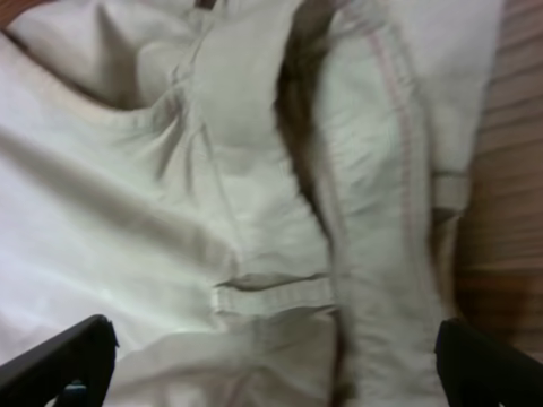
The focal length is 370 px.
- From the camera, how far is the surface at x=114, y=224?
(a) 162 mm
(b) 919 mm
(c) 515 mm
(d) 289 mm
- a
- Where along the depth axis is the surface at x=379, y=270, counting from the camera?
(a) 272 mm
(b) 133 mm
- b
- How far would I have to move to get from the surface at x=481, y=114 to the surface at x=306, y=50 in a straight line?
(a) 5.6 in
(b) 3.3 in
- b
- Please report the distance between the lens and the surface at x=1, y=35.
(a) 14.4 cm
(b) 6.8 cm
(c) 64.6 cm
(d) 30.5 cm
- a
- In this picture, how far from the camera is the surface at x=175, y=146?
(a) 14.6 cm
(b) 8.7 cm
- a
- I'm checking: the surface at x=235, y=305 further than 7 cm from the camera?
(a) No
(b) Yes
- b
